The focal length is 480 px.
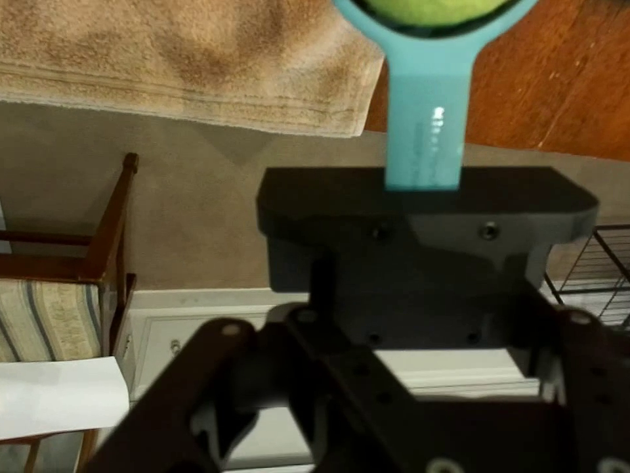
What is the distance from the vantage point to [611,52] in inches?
12.75

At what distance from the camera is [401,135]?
0.136 metres

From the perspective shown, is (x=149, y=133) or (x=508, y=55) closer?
(x=508, y=55)

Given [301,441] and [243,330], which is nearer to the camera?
[243,330]

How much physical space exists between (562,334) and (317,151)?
1.234 m

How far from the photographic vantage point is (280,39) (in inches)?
12.00

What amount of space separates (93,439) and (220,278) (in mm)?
589

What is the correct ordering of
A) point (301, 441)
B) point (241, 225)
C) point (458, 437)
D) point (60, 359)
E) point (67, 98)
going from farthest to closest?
1. point (241, 225)
2. point (301, 441)
3. point (60, 359)
4. point (67, 98)
5. point (458, 437)

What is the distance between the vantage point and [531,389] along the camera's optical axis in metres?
1.406

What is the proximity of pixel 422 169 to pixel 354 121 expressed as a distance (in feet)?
0.707

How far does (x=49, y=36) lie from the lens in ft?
0.960

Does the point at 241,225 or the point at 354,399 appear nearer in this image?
the point at 354,399

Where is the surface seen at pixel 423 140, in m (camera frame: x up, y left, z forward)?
(0.027, -0.031, 0.136)

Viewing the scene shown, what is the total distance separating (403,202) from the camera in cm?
13.9

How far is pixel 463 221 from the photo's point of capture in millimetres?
132

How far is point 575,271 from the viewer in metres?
1.726

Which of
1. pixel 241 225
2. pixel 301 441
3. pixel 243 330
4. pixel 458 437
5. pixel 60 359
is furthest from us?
pixel 241 225

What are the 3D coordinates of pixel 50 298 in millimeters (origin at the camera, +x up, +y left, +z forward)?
(-121, 518, 951)

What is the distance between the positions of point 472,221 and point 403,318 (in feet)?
0.119

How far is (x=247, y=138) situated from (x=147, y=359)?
691 mm

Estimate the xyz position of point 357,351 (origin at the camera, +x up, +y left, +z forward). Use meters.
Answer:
(-0.024, -0.009, 0.101)

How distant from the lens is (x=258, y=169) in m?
1.340

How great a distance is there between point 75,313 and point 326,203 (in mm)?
987
